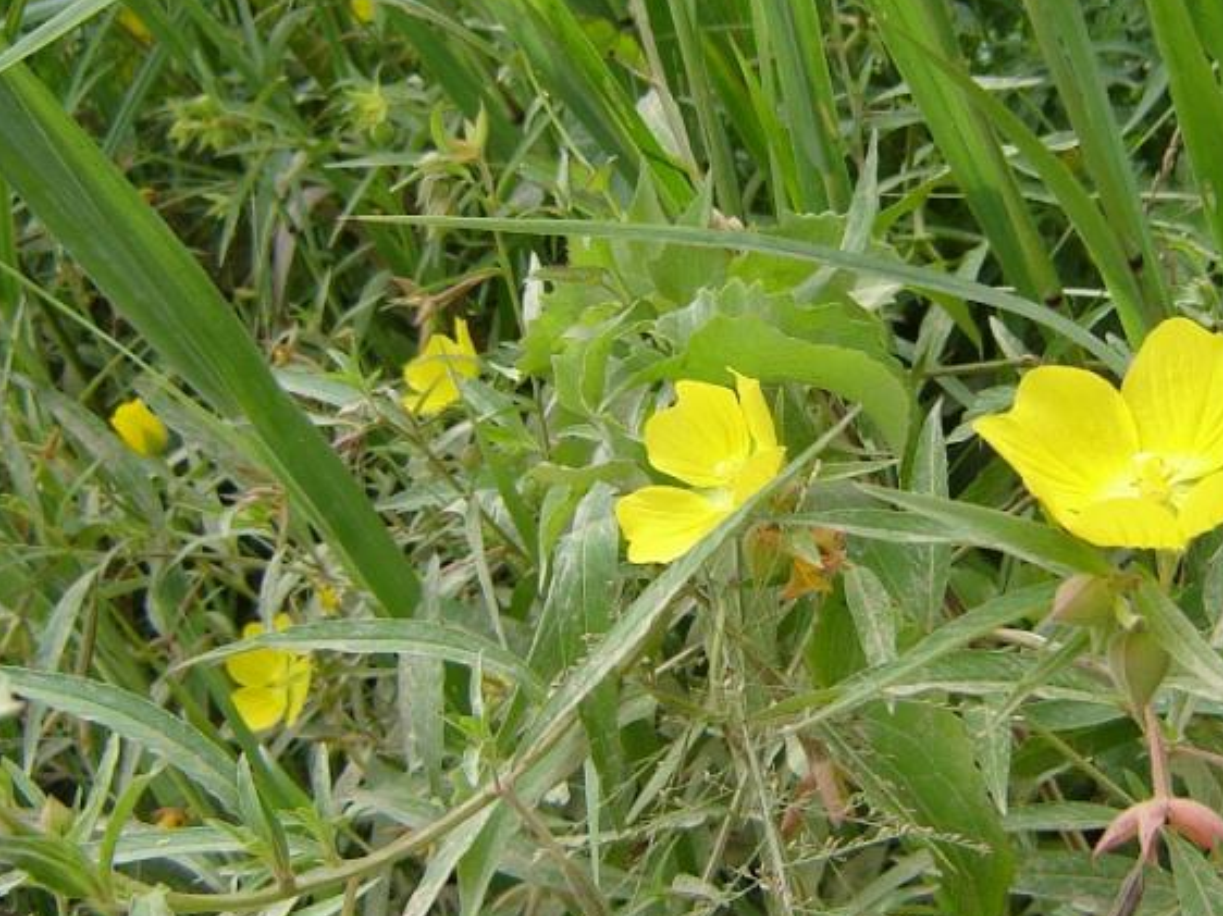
Question: What's the physical length of the yellow flower petal near (1065, 438)? Roughly is fine. Tell me briefly.
Answer: Around 33 millimeters, longest side.

